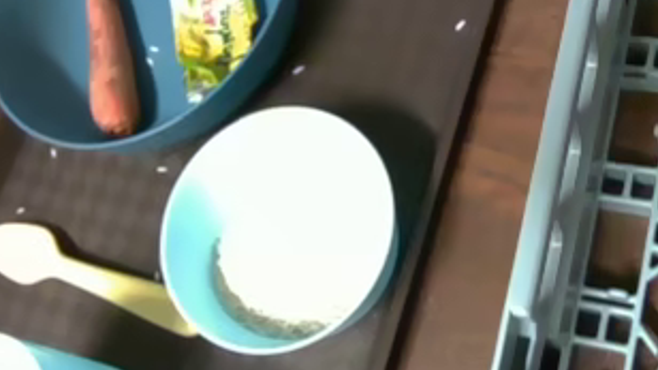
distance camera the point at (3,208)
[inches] 19 in.
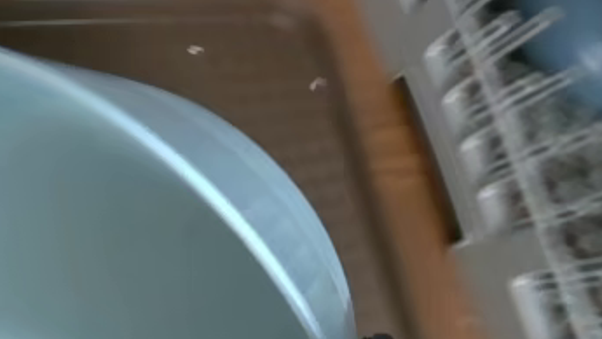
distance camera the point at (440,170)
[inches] 19 in.
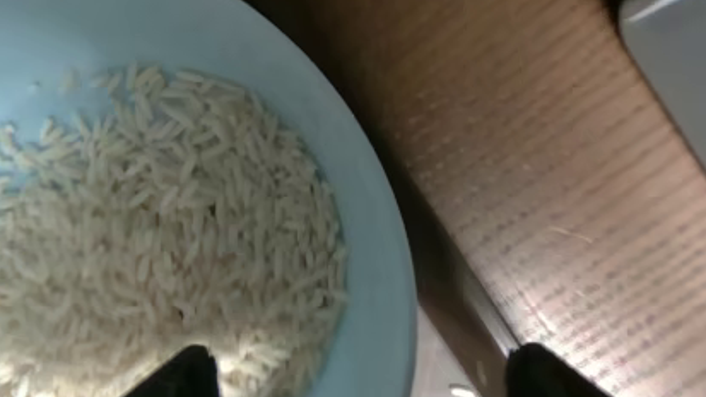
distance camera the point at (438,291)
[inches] 5 in.
